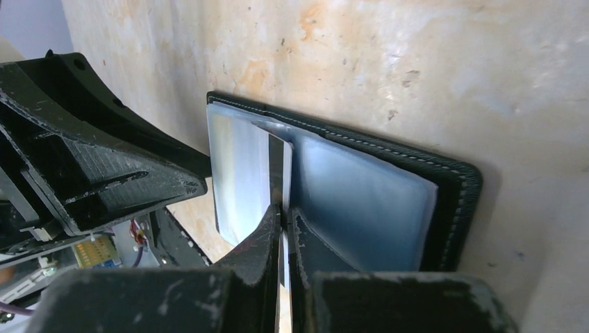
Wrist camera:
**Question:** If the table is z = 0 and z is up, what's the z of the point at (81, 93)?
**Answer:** Its height is 6.2 centimeters.

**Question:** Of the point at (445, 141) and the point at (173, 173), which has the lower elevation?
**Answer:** It's the point at (445, 141).

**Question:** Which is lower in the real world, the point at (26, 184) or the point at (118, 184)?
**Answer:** The point at (118, 184) is lower.

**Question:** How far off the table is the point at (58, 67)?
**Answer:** It's 7.0 centimeters up.

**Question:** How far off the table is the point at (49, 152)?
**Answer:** Its height is 8.8 centimeters.

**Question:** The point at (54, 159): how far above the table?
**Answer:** Its height is 8.7 centimeters.

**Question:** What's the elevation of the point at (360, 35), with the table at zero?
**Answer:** Its height is 0.0 centimeters.

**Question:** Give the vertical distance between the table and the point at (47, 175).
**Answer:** Its height is 9.2 centimeters.

